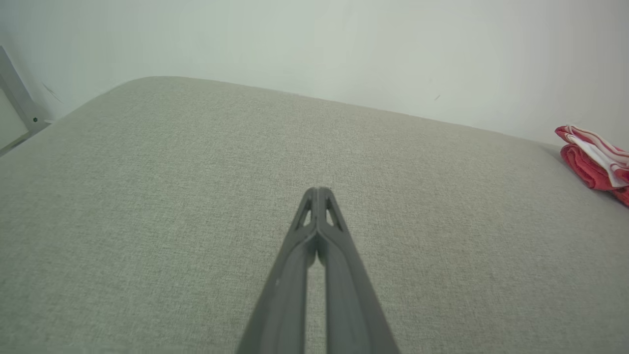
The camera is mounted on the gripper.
Depth of the grey cushion at pixel 147,196 from the viewer? Use mm.

198 mm.

Depth of pixel 56,243 from the viewer? Use mm.

160 mm.

Depth of pixel 264,105 from the viewer? Use mm.

349 mm.

Depth of pixel 554,191 from the viewer? Use mm.

296 mm.

Depth of pixel 561,203 from the viewer? Use mm.

278 mm.

Depth of pixel 346,33 from the viewer? Use mm.

498 mm.

